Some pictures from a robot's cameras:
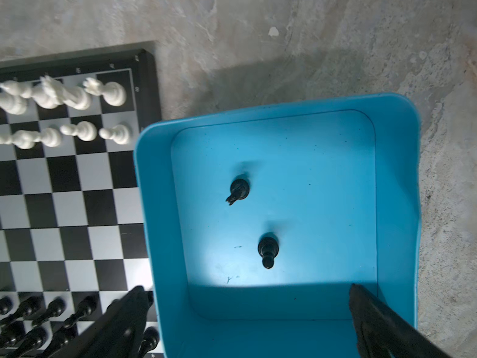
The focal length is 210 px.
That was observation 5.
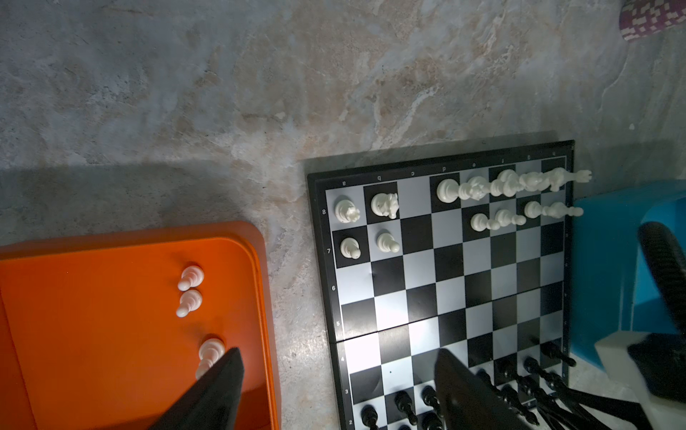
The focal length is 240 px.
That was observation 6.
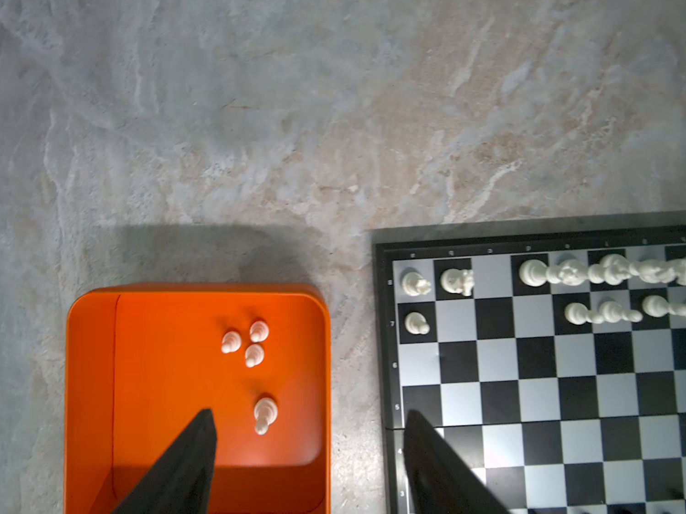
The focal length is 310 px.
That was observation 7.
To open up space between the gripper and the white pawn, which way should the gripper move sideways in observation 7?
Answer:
right
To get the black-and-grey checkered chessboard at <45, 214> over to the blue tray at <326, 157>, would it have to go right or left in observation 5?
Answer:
right
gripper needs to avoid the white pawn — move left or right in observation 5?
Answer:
right
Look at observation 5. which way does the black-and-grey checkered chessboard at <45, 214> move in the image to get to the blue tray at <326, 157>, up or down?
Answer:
up
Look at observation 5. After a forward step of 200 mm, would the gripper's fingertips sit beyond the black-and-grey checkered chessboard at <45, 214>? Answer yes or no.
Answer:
Yes.
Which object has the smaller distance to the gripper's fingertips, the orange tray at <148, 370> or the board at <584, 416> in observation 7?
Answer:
orange tray
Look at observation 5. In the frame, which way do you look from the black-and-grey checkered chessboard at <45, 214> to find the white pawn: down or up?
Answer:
up
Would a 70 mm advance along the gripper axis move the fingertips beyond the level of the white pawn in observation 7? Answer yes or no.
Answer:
No.
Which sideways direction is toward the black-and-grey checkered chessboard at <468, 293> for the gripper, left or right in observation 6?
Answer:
right
